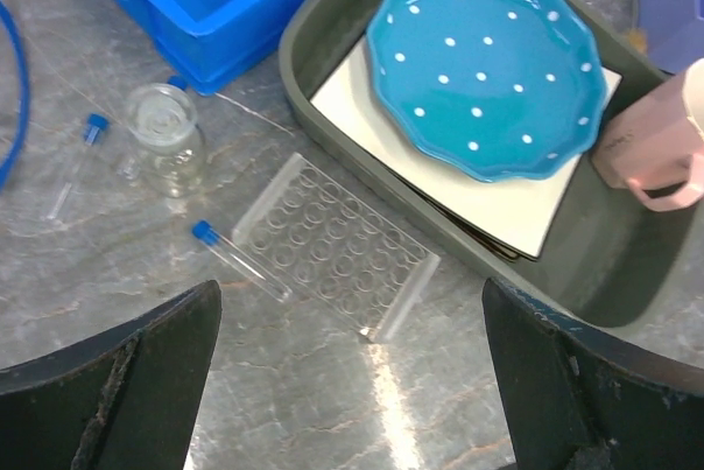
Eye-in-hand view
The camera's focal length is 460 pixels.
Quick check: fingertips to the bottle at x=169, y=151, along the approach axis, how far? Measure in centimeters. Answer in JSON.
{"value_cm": 12.4}

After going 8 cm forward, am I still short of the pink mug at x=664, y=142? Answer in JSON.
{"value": true}

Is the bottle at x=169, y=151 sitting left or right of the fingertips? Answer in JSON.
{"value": "left"}

